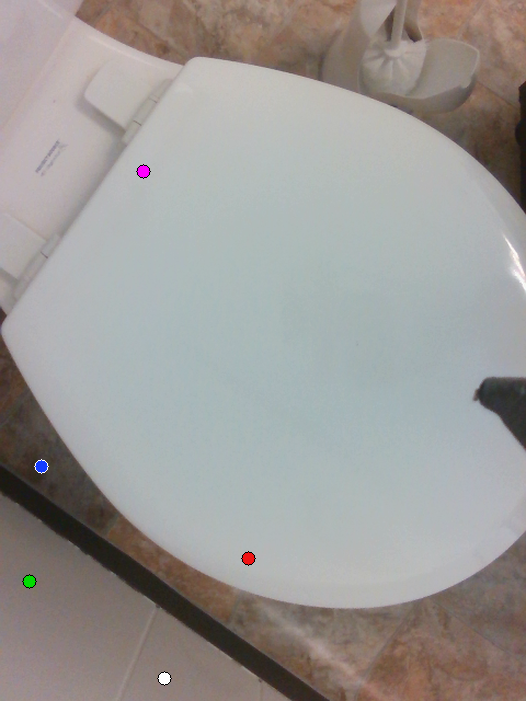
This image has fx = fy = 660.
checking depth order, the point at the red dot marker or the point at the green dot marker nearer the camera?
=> point at the red dot marker
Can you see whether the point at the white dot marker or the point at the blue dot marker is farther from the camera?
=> point at the blue dot marker
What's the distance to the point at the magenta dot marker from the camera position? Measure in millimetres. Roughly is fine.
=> 407
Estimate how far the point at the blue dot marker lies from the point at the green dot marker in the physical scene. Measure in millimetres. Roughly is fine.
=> 191
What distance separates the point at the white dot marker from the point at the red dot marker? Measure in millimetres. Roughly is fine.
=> 304
